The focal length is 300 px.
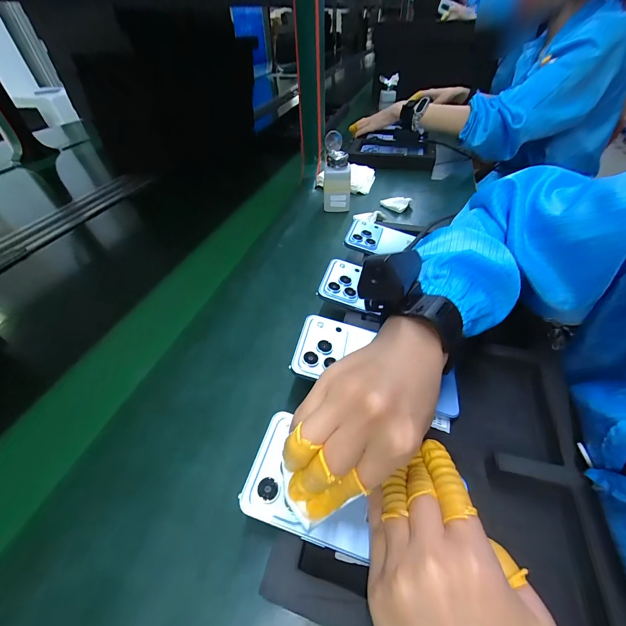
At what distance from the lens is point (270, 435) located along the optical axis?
0.781ft

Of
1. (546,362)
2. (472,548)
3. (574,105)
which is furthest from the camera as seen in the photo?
(574,105)

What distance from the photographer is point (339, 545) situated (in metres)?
0.199

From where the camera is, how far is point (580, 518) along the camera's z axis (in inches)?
8.37

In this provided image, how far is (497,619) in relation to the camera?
0.140m

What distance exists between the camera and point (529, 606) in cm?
15.1

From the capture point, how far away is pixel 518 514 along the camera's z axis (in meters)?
0.225

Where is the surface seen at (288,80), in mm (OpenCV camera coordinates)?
(-150, -1439, 1840)

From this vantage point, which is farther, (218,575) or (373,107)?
(373,107)

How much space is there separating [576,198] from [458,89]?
92.0cm

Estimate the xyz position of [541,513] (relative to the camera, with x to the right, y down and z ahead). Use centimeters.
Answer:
(17.1, 15.0, 22.2)

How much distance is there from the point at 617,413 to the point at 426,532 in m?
0.154

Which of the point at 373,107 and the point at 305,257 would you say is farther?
the point at 373,107

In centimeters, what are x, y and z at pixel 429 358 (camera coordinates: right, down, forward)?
(7.9, 3.1, 20.1)

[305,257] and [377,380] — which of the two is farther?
[305,257]

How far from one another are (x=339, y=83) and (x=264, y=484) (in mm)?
2582

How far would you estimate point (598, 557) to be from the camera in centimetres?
19.6

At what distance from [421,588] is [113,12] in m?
1.359

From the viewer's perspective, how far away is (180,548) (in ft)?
0.736

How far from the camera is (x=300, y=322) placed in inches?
15.36

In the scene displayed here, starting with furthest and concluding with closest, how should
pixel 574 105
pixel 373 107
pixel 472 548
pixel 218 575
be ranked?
pixel 373 107 > pixel 574 105 > pixel 218 575 > pixel 472 548

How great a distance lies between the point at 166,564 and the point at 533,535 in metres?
0.269

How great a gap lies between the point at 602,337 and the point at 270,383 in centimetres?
31.2
